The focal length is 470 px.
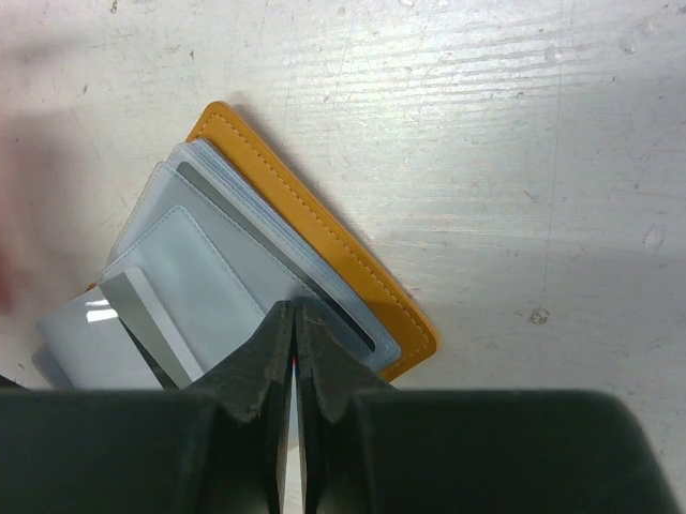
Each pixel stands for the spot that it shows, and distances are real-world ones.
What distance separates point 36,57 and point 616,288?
0.22 m

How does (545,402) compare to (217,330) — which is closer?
(545,402)

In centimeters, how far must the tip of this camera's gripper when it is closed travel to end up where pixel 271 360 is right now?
5.5

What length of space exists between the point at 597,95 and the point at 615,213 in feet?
0.09

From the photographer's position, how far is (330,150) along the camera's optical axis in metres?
0.14

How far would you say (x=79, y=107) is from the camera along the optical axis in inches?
6.81

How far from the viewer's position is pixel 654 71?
108 mm

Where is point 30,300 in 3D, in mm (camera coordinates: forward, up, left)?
(217, -22, 155)

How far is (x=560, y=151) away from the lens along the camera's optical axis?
11.9 centimetres

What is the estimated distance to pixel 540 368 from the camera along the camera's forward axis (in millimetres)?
135

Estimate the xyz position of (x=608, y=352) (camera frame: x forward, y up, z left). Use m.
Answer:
(0.127, -0.025, -0.069)

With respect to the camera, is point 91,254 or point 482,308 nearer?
point 482,308

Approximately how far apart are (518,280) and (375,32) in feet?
0.26

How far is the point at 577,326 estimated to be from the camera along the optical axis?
0.421 feet

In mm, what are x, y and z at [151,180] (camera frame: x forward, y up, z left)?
(159, 27, 68)

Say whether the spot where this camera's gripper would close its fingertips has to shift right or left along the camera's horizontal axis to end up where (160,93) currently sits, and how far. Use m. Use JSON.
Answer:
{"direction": "left", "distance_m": 0.048}

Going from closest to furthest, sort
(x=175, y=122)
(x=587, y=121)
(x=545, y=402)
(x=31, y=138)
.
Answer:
(x=545, y=402) < (x=587, y=121) < (x=175, y=122) < (x=31, y=138)

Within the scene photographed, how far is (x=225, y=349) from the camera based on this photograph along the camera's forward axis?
16.4 cm

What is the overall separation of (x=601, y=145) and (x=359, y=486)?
0.11 meters

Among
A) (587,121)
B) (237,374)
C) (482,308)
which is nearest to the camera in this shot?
(237,374)

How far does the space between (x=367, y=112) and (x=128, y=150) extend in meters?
0.10

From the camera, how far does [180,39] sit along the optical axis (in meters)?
0.15

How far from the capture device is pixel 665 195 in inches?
4.47

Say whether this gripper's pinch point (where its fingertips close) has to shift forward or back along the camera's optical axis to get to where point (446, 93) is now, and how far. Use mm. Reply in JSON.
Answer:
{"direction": "back", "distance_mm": 24}

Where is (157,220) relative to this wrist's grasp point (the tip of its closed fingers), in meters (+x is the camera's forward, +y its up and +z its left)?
(0.010, 0.031, 0.050)

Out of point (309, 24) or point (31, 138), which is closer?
point (309, 24)

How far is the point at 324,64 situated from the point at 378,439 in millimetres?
123
